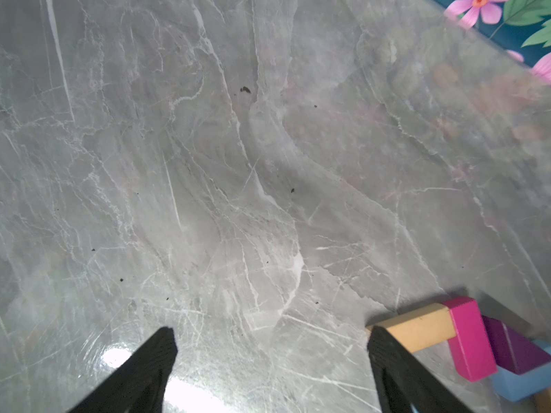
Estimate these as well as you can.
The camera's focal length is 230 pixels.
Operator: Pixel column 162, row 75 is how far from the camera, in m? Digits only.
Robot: 0.220
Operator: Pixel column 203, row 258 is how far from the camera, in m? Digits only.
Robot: 0.202
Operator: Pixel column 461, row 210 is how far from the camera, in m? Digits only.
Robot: 0.238
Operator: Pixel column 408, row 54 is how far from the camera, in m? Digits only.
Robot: 0.257
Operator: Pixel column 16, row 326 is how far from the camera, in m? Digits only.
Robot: 0.179
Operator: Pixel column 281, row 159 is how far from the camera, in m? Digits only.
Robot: 0.223
